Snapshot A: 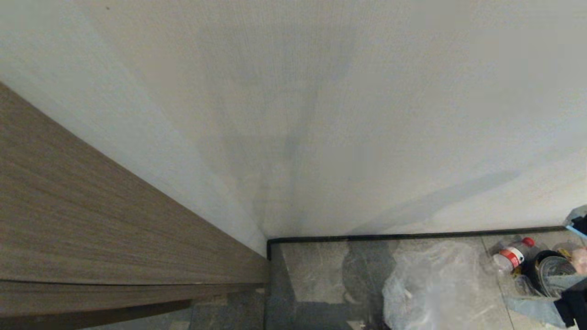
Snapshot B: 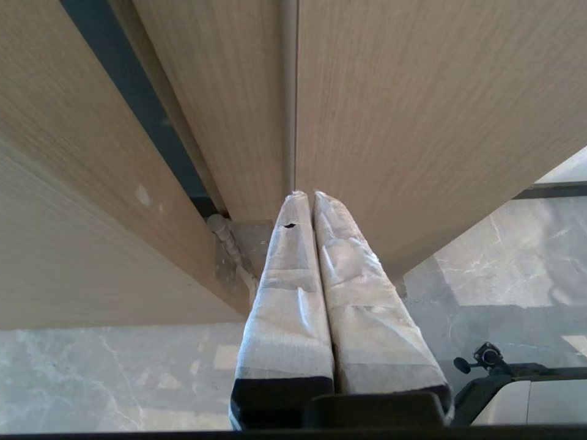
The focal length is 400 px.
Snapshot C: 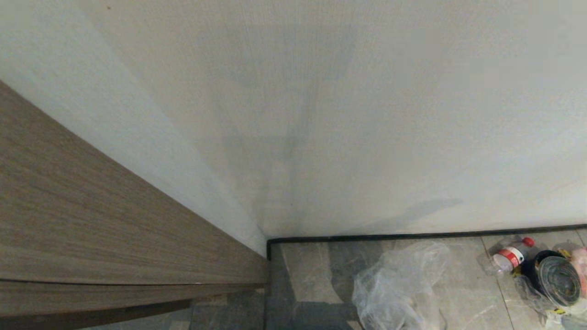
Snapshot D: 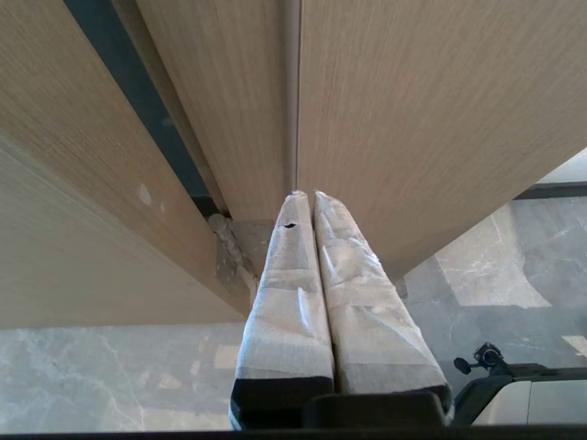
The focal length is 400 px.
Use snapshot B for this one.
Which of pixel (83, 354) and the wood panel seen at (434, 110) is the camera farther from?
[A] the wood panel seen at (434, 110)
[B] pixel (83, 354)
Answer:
[B]
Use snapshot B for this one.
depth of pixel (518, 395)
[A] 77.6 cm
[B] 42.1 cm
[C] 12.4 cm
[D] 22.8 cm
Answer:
[B]
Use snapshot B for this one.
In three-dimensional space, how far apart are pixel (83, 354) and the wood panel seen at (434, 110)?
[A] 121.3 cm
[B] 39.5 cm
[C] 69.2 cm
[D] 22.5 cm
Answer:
[C]
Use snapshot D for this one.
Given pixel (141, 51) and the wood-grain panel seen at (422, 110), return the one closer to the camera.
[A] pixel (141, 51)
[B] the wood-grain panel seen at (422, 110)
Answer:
[A]
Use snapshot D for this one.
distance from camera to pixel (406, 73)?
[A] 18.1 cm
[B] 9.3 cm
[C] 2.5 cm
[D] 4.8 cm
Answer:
[A]
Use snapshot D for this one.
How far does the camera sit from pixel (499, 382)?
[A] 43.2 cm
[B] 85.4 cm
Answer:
[A]
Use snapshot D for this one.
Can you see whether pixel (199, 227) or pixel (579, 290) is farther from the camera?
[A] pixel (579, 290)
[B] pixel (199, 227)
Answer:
[A]
